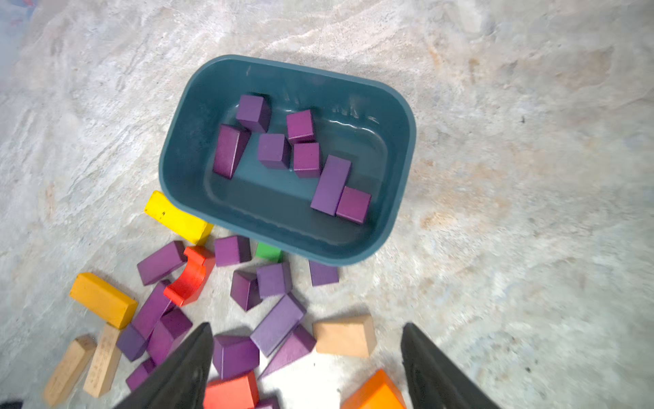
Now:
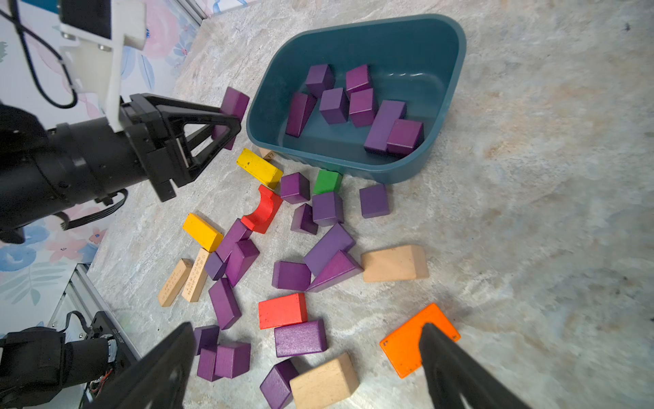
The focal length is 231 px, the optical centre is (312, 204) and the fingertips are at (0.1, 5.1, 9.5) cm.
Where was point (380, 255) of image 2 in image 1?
[333, 329]
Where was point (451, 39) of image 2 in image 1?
[401, 118]
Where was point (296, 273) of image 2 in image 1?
[243, 351]
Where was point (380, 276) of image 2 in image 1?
[334, 349]
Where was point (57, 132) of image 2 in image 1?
out of view
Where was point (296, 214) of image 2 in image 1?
[236, 277]
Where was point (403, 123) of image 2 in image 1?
[352, 193]
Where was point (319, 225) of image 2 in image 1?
[265, 295]
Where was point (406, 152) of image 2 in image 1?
[355, 222]
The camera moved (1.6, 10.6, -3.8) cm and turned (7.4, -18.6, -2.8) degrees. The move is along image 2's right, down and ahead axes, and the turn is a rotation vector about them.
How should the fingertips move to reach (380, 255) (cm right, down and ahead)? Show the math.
In image 1: (333, 329)
Lens distortion: small
Corrected for the turn = (333, 329) rotated by (-7.4, 18.6, 2.8) degrees = (411, 388)
Shift in y = 388 - 255 = 133 px
Pixels from centre = 388 - 204 = 184 px
Depth = (focal length × move down - pixels from centre × move ahead) / shift = (231 × 10.6 - 184 × (-3.8)) / 133 = (2448.6 - (-699.2)) / 133 = 3147.8 / 133 = 23.7 cm
Right of the camera ≈ 7.1 cm
Down from the camera ≈ 5.0 cm
From the fingertips = (right, down, depth) - fingertips = (7.1, 5.0, 23.7) - (0.1, 5.1, 9.5) = (7.0, -0.1, 14.2) cm
If I closed now, would that point be between the fingertips? no
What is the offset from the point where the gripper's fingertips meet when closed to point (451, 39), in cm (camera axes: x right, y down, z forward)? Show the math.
In image 1: (401, 118)
Lens distortion: small
Corrected for the turn = (401, 118) rotated by (-7.4, 18.6, 2.8) degrees = (501, 144)
Shift in y = 144 - 39 = 105 px
Pixels from centre = 144 - 204 = -60 px
Depth = (focal length × move down - pixels from centre × move ahead) / shift = (231 × 10.6 - (-60) × (-3.8)) / 105 = (2448.6 - 228) / 105 = 2220.6 / 105 = 21.1 cm
Right of the camera ≈ 12.8 cm
Down from the camera ≈ -14.1 cm
From the fingertips = (right, down, depth) - fingertips = (12.8, -14.1, 21.1) - (0.1, 5.1, 9.5) = (12.7, -19.2, 11.6) cm
If I closed now, would that point be between the fingertips? no
